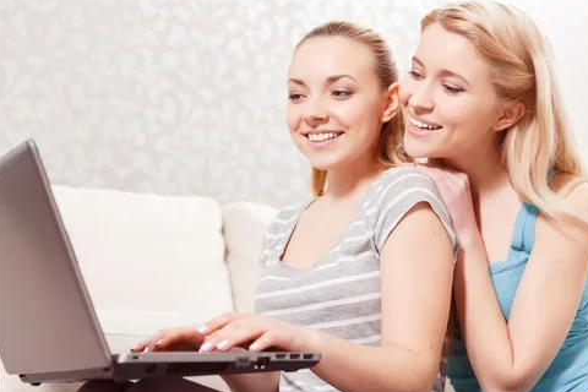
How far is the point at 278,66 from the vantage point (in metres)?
3.33

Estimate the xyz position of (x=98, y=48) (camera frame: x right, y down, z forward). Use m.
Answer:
(-0.69, -0.52, 3.08)

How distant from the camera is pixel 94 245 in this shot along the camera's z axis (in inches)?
88.7

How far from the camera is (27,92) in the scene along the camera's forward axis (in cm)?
298

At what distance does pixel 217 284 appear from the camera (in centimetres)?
244

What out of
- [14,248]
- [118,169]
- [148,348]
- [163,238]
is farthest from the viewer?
[118,169]

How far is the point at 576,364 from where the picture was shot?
51.1 inches

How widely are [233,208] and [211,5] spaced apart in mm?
902

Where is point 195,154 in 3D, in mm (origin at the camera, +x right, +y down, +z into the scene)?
(-362, -151, 3209)

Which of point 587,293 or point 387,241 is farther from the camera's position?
point 587,293

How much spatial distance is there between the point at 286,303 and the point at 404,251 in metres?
0.23

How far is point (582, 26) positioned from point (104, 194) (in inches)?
90.4

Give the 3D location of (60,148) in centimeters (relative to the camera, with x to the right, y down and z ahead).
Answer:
(-81, -16, 302)

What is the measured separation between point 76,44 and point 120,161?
431mm

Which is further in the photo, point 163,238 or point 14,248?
point 163,238

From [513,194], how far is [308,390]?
442 millimetres

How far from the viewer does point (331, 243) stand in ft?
4.26

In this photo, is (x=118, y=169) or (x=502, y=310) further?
(x=118, y=169)

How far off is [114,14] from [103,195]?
3.06 feet

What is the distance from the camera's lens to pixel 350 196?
138 cm

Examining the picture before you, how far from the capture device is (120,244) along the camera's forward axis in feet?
7.56

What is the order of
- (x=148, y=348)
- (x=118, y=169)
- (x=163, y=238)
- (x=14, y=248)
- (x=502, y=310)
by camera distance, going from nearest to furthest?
(x=14, y=248) → (x=148, y=348) → (x=502, y=310) → (x=163, y=238) → (x=118, y=169)

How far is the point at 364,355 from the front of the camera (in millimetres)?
1002
